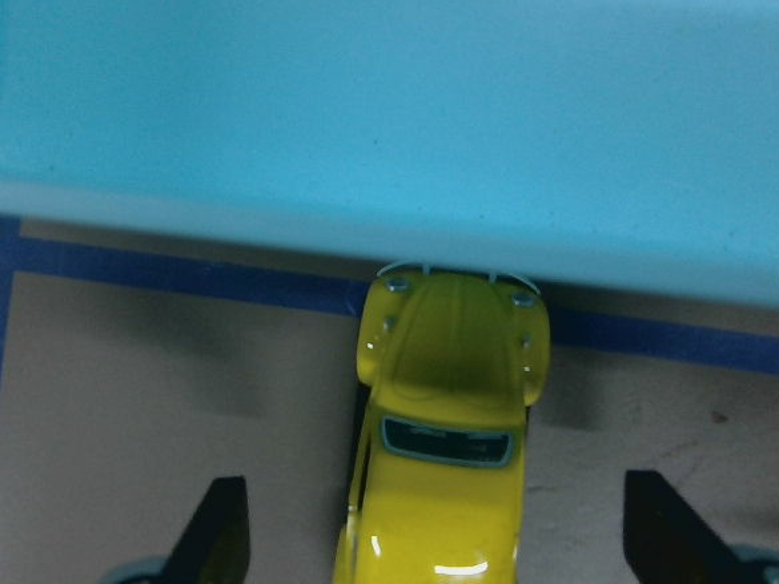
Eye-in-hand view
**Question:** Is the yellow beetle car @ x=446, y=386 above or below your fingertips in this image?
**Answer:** Above.

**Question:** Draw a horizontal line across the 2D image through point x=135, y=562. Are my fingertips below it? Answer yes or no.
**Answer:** No.

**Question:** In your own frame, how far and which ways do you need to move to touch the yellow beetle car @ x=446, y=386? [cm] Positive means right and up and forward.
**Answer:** (0.2, 3.2, -1.3)

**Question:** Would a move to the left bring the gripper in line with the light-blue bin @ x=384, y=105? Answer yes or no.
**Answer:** Yes.

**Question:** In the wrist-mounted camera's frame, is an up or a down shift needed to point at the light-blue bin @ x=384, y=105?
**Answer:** up

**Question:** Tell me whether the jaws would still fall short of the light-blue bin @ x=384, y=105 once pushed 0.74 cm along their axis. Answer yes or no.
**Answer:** Yes.

